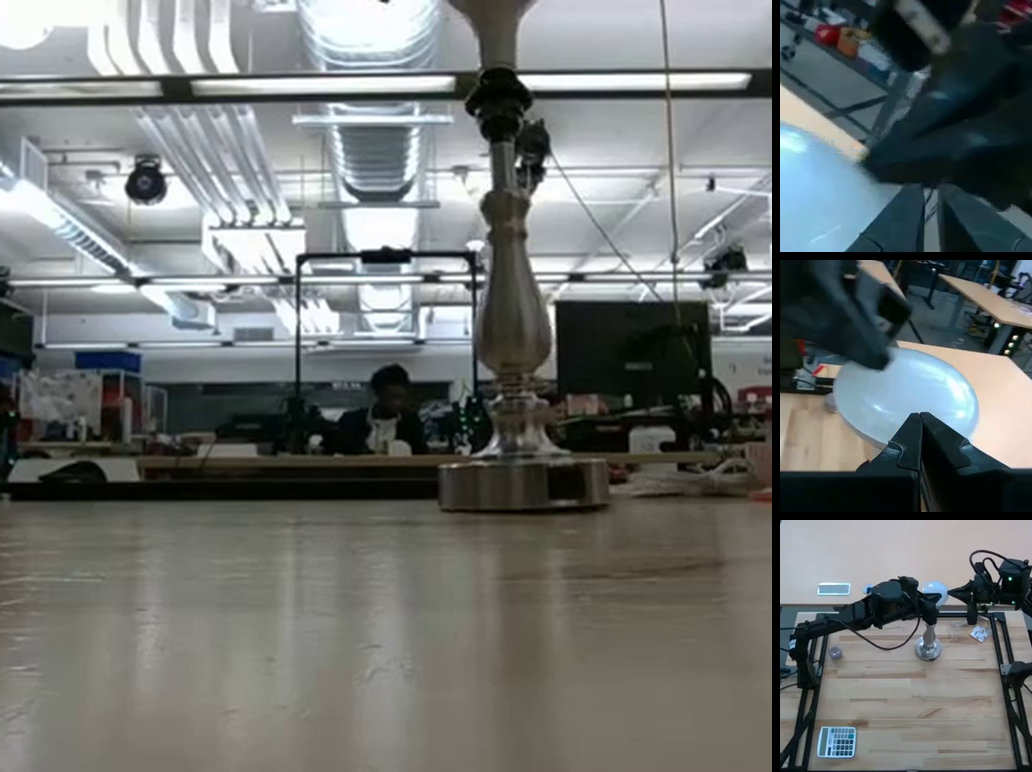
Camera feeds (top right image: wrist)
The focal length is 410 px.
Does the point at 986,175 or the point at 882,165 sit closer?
the point at 882,165

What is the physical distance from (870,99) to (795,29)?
2.368ft

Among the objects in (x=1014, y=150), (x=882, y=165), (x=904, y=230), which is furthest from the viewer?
(x=1014, y=150)

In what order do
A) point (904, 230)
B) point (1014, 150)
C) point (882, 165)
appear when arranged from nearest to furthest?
point (904, 230)
point (882, 165)
point (1014, 150)

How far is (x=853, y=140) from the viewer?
3.441 feet

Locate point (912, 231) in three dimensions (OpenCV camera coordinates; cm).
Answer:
(0.1, 2.0, 7.5)

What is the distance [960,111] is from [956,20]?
0.235ft

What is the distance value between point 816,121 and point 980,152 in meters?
0.930

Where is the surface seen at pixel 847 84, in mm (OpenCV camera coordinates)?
(-441, -315, 3054)

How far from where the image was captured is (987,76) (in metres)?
0.159

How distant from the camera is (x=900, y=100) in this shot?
95.15 inches

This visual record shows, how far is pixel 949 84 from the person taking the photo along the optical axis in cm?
16.0

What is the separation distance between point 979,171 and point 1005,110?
26mm

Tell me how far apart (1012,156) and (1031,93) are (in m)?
0.027

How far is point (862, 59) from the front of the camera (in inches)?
100.23

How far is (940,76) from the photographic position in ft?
0.562

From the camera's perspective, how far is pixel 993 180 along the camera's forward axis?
16.2cm

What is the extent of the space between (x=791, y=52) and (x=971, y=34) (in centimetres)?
299.0

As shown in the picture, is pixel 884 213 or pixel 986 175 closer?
pixel 884 213

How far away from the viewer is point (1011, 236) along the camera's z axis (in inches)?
2.92

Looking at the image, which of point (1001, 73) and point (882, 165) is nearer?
point (882, 165)

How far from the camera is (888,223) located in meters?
0.079

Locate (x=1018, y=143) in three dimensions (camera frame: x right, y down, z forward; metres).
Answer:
(0.041, 0.007, 0.147)
